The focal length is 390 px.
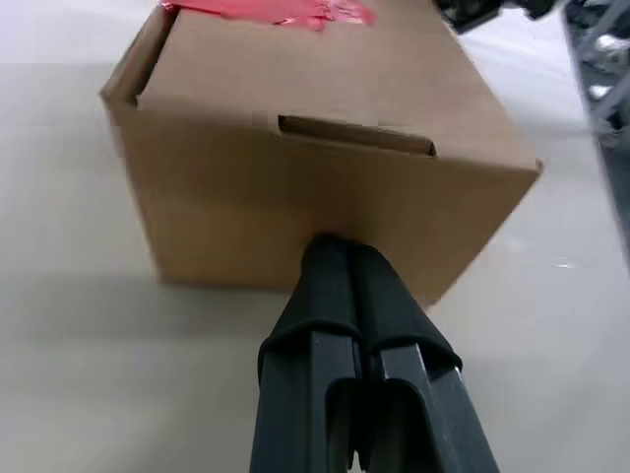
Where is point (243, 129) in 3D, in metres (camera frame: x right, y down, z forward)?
(-0.013, -0.020, 0.071)

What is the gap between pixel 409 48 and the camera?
11.7 centimetres

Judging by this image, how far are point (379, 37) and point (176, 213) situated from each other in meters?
0.081

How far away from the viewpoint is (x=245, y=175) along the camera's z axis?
0.258ft

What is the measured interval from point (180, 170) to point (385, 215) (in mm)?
45

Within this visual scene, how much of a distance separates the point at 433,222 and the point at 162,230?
6.5cm

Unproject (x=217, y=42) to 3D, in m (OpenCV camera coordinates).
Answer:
(-0.023, -0.047, 0.091)

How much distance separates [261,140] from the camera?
73 mm

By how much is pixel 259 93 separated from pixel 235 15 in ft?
0.140

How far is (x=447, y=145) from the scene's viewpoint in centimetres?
8.0

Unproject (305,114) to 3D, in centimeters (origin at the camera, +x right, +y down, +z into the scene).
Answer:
(-0.2, -2.4, 7.5)

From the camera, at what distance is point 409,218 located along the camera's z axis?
0.090 metres

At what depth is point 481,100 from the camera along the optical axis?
0.341 feet

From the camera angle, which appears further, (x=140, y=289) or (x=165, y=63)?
(x=140, y=289)

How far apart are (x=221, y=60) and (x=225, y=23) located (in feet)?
0.073

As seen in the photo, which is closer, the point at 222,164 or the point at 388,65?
the point at 222,164

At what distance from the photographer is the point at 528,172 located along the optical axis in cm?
8.4

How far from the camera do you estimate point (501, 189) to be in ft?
0.285

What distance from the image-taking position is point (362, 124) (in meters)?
0.077

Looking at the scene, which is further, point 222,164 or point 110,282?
point 110,282

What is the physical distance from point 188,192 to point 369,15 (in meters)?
0.091
